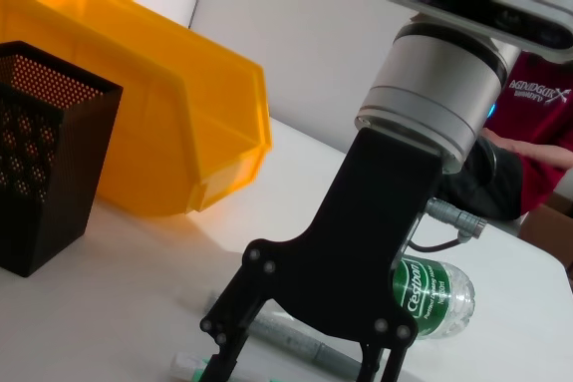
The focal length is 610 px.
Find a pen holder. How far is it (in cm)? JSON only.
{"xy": [29, 150], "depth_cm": 32.1}
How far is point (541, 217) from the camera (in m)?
2.531
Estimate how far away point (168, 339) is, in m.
0.360
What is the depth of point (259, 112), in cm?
53.0
